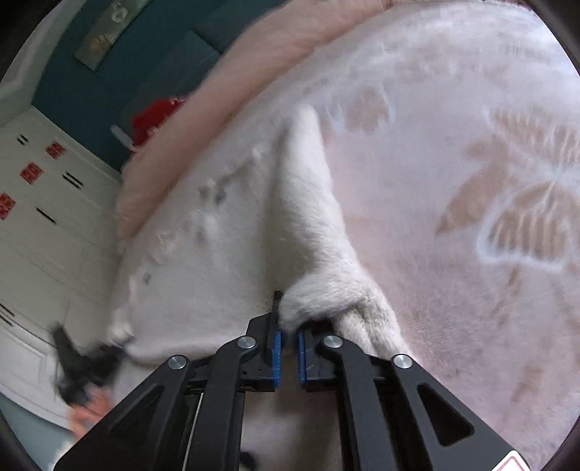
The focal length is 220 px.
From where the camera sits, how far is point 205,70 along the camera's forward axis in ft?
3.367

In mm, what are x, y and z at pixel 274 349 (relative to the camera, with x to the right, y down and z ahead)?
(-6, 39, 75)

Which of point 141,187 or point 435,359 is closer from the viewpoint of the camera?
point 435,359

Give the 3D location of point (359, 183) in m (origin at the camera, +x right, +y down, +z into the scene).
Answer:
(0.044, -0.039, 0.136)

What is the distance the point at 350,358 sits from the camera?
66mm

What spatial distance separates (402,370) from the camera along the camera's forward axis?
0.189 ft

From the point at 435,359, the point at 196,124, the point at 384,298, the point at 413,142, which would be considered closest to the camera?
the point at 435,359

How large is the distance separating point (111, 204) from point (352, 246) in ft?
7.383

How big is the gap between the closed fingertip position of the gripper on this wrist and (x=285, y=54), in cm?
83.3

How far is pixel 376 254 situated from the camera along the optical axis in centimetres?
10.4

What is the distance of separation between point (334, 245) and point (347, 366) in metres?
0.064

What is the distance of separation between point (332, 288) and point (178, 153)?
0.781 m

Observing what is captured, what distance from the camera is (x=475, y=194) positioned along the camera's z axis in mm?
80

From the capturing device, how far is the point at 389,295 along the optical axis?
0.296 ft

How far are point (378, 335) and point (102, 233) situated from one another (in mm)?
2039

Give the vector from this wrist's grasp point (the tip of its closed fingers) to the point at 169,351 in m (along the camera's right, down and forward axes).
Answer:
(-0.118, 0.067, 0.040)

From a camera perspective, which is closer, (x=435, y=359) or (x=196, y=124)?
(x=435, y=359)

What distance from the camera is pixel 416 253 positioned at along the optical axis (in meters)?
0.091

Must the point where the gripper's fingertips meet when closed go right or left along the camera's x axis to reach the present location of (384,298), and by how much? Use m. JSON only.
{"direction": "right", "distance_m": 0.039}

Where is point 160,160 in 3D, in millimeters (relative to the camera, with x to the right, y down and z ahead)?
(-477, -300, 660)

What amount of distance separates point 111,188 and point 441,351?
247.1cm

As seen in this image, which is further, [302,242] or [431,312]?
[302,242]

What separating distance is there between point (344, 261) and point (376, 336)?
39 millimetres

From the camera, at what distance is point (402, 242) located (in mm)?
98

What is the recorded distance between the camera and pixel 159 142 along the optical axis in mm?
646

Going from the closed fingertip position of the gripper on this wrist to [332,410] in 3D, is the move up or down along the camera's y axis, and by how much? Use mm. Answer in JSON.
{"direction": "down", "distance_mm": 38}

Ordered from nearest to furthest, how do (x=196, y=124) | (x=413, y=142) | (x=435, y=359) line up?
(x=435, y=359) → (x=413, y=142) → (x=196, y=124)
